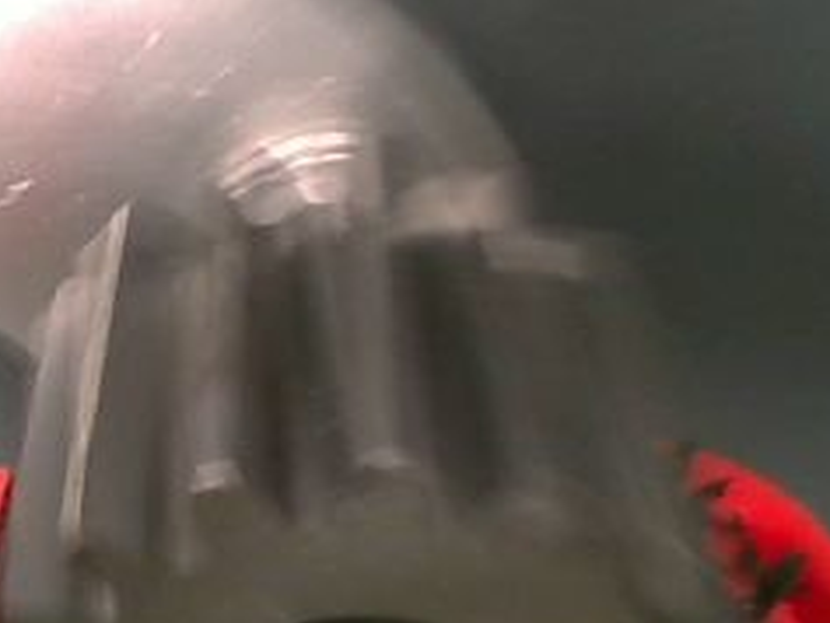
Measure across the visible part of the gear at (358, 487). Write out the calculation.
Actual size ≈ 4.1 cm
Edges: (1, 592), (660, 400)
Size in pixels = √((660 − 1)² + (592 − 400)²) = 686 px
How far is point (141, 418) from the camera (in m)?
0.08
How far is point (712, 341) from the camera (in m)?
0.13
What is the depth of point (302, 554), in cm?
7.1
